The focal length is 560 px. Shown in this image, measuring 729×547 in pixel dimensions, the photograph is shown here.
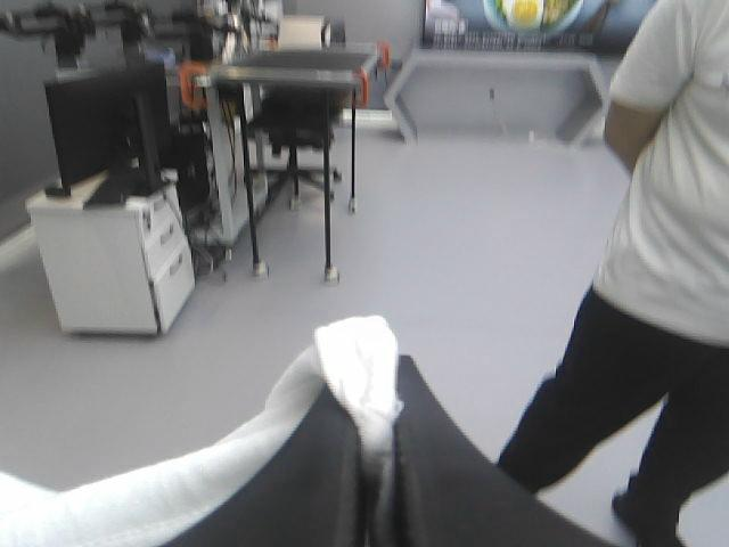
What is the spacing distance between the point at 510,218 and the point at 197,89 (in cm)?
181.2

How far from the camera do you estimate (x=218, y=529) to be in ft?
0.205

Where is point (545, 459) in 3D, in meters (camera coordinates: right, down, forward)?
(0.382, 0.448, 1.193)

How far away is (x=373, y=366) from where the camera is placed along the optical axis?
110mm

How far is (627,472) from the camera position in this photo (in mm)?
1565

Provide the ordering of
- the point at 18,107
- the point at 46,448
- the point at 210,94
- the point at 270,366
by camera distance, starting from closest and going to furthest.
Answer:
the point at 46,448, the point at 270,366, the point at 210,94, the point at 18,107

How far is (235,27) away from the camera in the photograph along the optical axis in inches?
102.11

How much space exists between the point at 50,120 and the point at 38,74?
164.9 centimetres

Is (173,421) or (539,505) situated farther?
(173,421)

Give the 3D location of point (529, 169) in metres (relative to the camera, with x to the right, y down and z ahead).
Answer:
(1.181, -0.556, 4.020)

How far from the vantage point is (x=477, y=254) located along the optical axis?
2.786 m

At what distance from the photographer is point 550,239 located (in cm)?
296.1

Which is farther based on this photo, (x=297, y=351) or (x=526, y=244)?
(x=526, y=244)

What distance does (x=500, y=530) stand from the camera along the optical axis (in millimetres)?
61

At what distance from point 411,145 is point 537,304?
2.418 meters

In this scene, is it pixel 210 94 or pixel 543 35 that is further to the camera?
pixel 543 35

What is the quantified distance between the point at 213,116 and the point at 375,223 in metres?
1.050

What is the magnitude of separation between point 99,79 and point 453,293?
61.78 inches

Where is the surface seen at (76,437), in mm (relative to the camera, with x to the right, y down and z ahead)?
(-839, 556, 1664)

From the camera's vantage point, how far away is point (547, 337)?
2166 mm

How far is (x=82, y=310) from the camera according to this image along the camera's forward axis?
2086 millimetres

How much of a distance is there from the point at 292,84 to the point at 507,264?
51.38 inches

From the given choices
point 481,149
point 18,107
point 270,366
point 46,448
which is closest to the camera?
point 46,448
